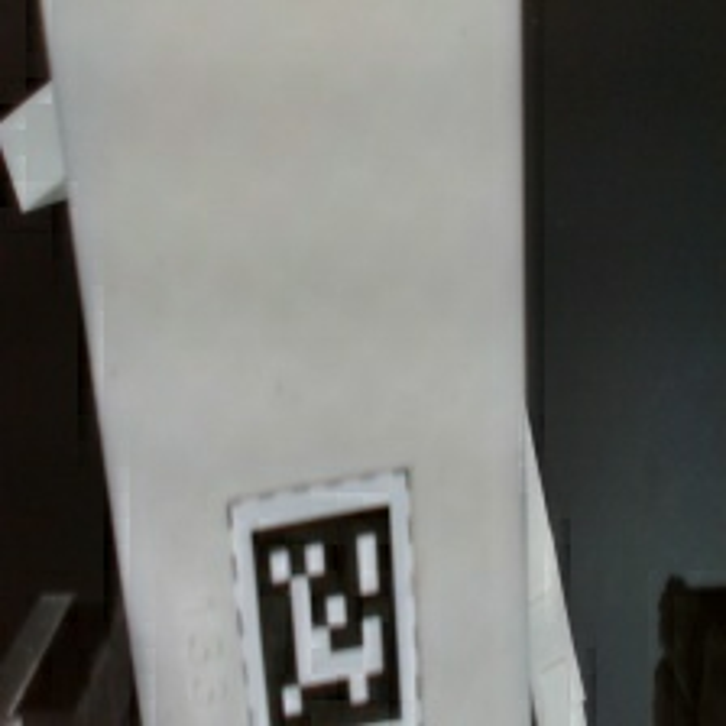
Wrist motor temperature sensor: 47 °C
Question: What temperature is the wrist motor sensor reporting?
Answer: The wrist motor sensor is reporting 47 °C.

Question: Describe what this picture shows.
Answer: A large, pale, smooth surface bearing a black-and-white printed marker fills much of the view, with dark areas on both sides.

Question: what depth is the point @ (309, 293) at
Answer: ~6.5 centimeters.

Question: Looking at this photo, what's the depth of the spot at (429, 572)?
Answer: ~7.1 centimeters.

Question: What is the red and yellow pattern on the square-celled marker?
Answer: It's black and white, not red and yellow.

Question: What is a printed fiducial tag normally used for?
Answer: It helps a camera identify an object and work out its position and orientation.

